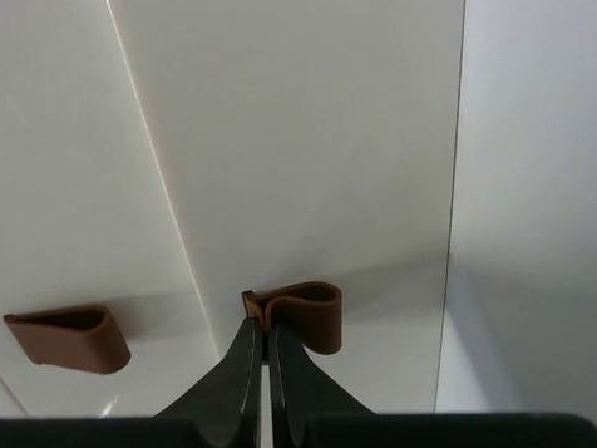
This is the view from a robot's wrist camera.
> How much more distant from the viewpoint is the brown knob at 309,314 than the point at 521,308?
The brown knob at 309,314 is farther from the camera than the point at 521,308 by 2.2 cm.
> How much more distant from the viewpoint is the point at 48,176 than the point at 551,270?
The point at 48,176 is farther from the camera than the point at 551,270 by 2.0 cm.
> depth from camera for the point at 80,368
The camera's distance to the point at 80,368 comes out to 14.8 cm.
> How far off is the point at 312,203 from whoever took this picture?
The range from the camera to the point at 312,203 is 13.4 cm.
